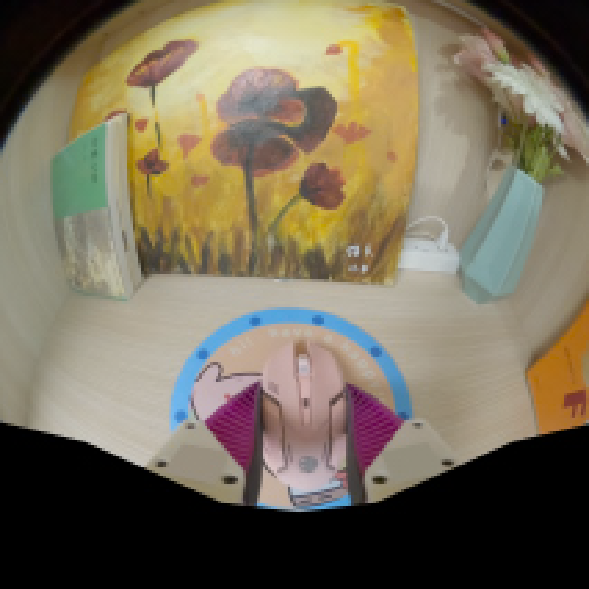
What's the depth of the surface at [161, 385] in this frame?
0.195 m
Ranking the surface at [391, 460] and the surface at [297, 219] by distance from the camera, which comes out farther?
the surface at [297, 219]
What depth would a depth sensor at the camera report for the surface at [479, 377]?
0.198 m
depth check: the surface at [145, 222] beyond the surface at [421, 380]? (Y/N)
Y
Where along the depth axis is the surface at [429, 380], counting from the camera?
0.203 m
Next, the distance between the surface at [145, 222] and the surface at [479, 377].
0.443 m
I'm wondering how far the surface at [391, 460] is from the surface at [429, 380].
0.167 m
